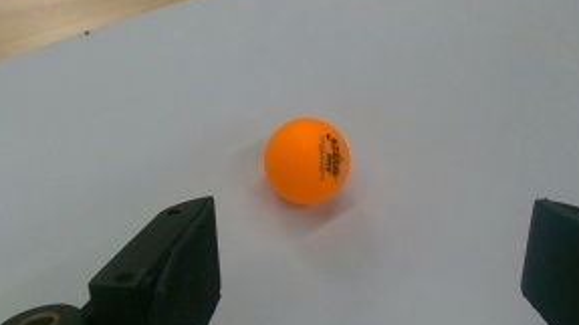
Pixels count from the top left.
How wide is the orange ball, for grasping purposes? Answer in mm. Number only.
38
